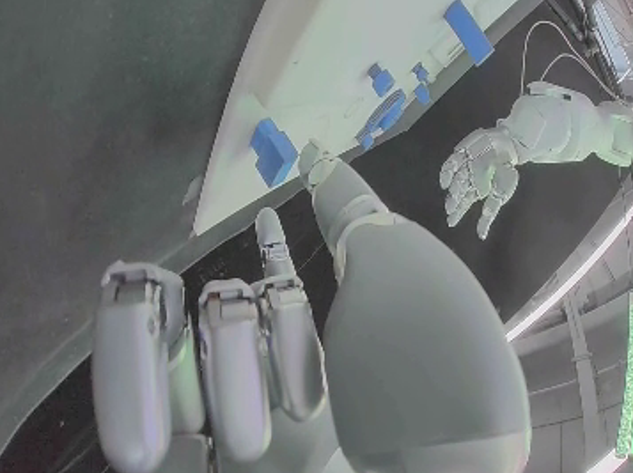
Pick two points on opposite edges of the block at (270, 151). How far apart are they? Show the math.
Physical span ≈ 1.9 cm
Edges: (257, 161), (288, 140)
Apparent span = √((288 − 257)² + (161 − 140)²) = 37 px
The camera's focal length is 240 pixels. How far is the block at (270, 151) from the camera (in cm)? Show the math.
Distance = focal length × physical span / apparent span = 240 × 1.9 / 37 = 12.3 cm
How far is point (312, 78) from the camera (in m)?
0.095
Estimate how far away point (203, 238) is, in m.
0.193
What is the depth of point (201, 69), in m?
0.064
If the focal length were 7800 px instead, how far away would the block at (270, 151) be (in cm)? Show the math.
Distance = focal length × physical span / apparent span = 7800 × 1.9 / 37 = 400.5 cm
